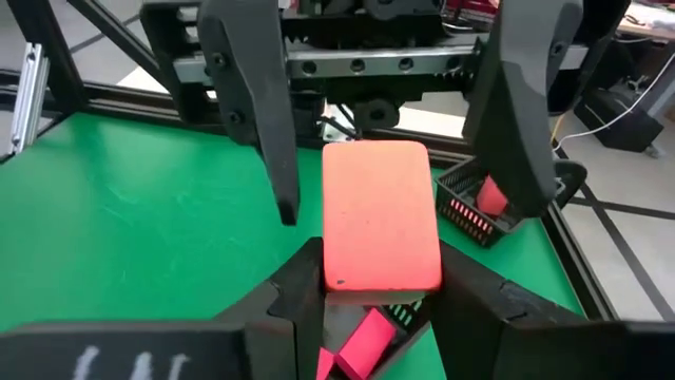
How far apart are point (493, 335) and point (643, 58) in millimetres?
4213

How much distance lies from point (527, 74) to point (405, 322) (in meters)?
0.272

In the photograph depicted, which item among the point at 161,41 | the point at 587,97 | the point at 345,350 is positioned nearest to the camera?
the point at 161,41

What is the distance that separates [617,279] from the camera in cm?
150.9

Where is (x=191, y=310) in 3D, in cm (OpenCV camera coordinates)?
(-14.0, 11.3, 32.1)

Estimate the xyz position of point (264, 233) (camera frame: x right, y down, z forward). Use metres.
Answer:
(-0.088, 0.050, 0.399)

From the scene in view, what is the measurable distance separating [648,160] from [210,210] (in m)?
2.989

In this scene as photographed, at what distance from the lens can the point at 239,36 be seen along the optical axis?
4.32 inches

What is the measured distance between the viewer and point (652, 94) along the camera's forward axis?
2.401m

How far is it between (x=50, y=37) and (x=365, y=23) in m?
0.532

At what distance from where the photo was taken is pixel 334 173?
0.297ft

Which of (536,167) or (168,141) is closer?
(536,167)

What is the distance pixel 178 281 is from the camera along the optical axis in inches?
13.41

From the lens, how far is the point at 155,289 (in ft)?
1.086

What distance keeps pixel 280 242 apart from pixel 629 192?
2432 millimetres

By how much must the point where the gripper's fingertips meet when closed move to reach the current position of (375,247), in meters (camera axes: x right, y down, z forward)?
(-0.002, -0.005, -0.025)

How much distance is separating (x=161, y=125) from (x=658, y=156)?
313.7 centimetres

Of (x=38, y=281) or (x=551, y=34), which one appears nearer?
(x=551, y=34)

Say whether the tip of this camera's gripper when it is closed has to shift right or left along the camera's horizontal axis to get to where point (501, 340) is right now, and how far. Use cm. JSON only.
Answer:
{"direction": "right", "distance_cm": 1.8}

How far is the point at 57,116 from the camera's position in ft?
1.682

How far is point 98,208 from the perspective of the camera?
0.395m

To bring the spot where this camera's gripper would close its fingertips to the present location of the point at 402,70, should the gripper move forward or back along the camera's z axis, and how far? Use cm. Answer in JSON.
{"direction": "forward", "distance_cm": 2.9}

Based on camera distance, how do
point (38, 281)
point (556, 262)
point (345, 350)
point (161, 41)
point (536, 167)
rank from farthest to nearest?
1. point (556, 262)
2. point (38, 281)
3. point (345, 350)
4. point (161, 41)
5. point (536, 167)

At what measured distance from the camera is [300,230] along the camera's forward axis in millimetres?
409

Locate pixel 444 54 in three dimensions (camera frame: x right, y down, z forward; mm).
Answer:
(42, -55, 135)

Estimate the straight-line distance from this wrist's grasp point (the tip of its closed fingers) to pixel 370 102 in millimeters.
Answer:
68

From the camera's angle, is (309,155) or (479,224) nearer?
(479,224)
